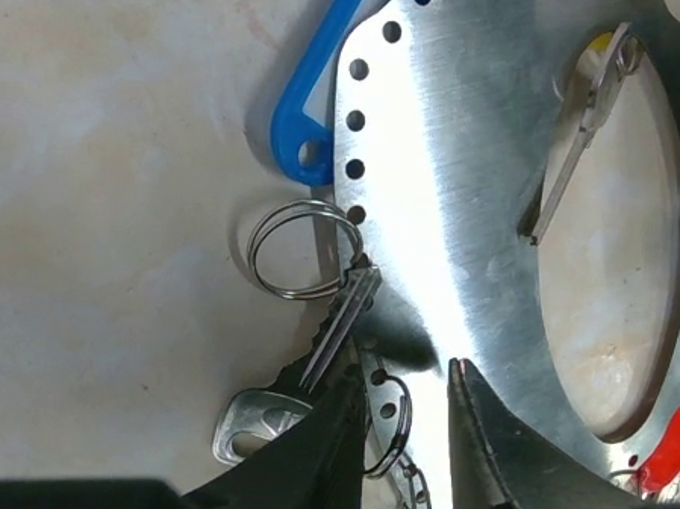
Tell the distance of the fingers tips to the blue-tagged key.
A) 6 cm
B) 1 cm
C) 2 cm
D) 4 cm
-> A) 6 cm
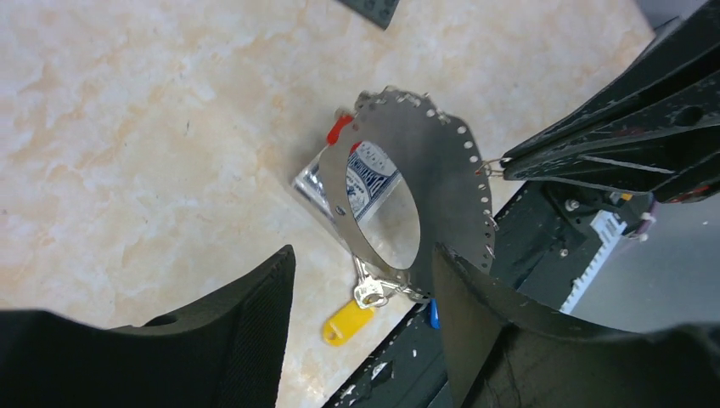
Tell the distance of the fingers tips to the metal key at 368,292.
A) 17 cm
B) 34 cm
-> A) 17 cm
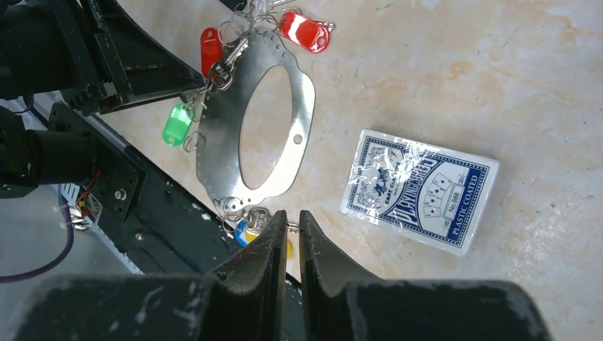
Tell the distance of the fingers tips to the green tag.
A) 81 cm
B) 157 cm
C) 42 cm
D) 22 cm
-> D) 22 cm
